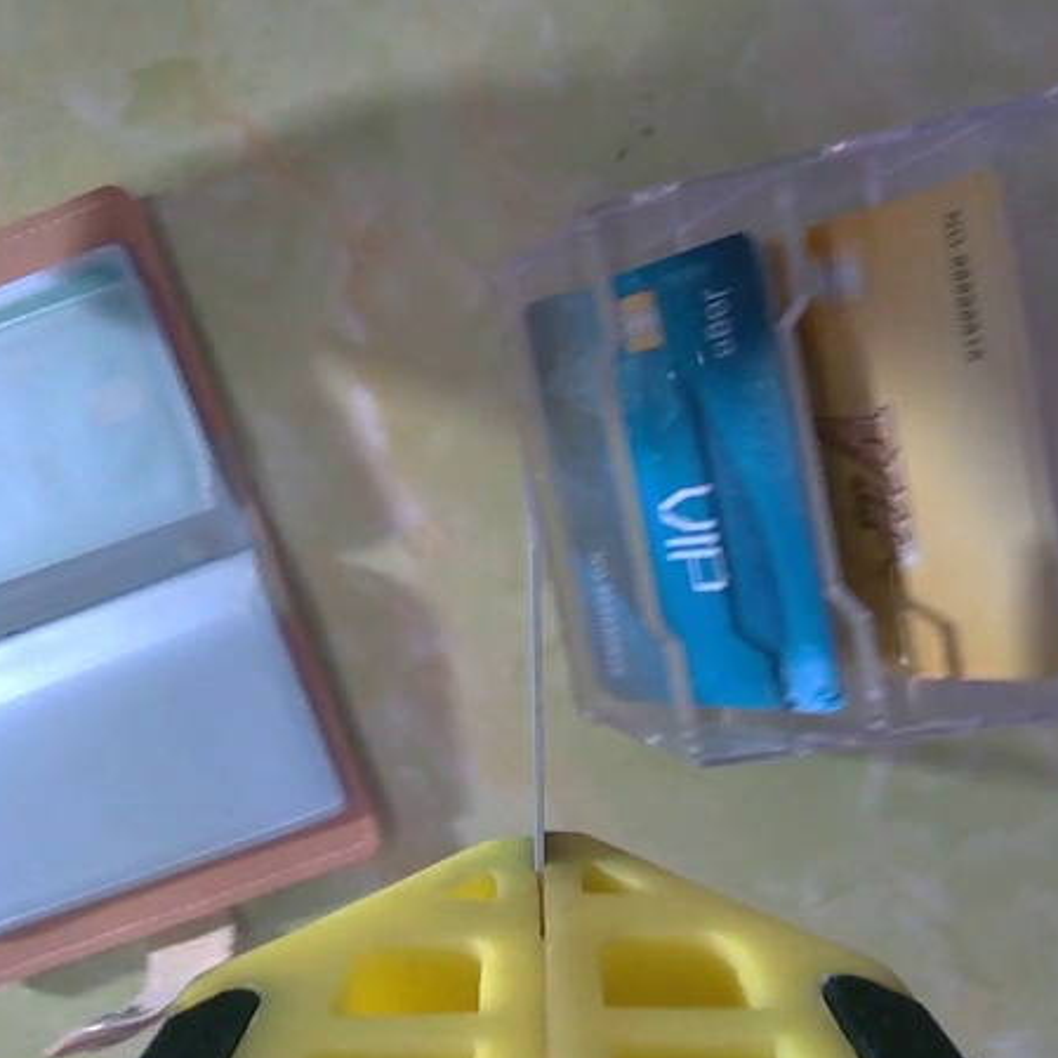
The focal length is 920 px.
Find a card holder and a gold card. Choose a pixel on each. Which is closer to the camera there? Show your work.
Card holder: at (15, 526), depth ≈ 19.7 cm
Gold card: at (917, 356), depth ≈ 15.9 cm
Depths: 15.9 < 19.7
Closer to the camera: gold card
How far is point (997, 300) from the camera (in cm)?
14.9
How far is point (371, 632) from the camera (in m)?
0.211
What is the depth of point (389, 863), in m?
0.216
